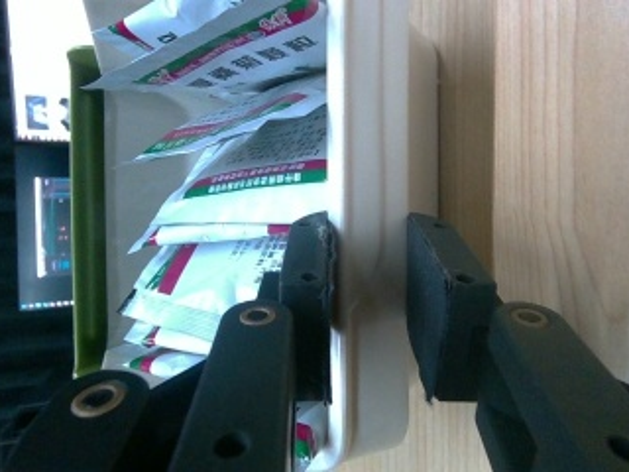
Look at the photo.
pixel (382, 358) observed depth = 94 mm
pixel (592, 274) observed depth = 97 mm
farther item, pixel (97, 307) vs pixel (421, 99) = Pixel (97, 307)
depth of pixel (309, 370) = 79 mm
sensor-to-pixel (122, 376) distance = 62 mm
